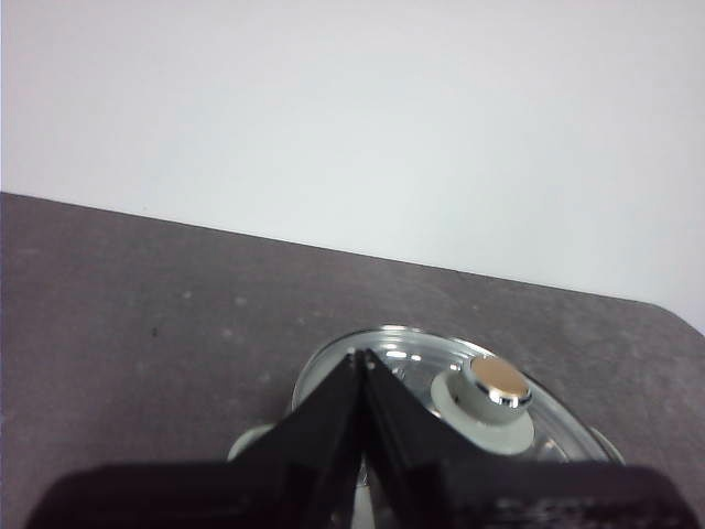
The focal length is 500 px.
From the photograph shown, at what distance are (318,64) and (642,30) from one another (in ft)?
1.665

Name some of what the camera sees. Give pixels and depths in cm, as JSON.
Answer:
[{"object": "lid", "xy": [441, 380], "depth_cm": 33.2}]

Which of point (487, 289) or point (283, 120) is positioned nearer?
point (283, 120)

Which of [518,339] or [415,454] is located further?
[518,339]

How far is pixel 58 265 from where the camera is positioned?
0.585 meters

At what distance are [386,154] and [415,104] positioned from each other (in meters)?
0.087

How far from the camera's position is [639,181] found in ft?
3.008

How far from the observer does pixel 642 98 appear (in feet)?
2.731

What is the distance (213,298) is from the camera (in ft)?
2.033

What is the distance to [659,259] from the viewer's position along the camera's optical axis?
3.383 ft

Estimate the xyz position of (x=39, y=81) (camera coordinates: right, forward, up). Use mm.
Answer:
(-405, 631, 232)

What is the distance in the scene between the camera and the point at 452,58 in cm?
73.4

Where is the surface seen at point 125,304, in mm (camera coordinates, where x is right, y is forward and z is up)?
(-262, 559, -44)

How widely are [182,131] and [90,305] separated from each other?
283mm

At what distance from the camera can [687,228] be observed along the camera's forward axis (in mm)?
1006

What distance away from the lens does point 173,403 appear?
45.8 cm

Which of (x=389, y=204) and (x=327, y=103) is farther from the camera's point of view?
(x=389, y=204)

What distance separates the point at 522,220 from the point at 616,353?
0.882ft
